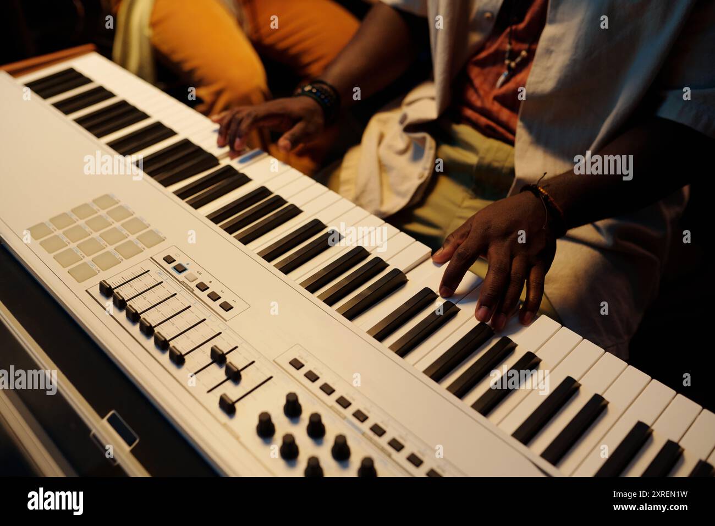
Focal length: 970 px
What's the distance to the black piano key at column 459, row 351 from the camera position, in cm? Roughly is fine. 78 cm, roughly.
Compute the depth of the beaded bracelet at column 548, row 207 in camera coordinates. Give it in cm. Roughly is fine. 88 cm or so.
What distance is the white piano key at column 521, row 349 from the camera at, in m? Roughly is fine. About 0.79 m from the camera.
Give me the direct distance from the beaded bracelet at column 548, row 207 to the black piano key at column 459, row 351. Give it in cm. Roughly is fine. They're about 18 cm apart.
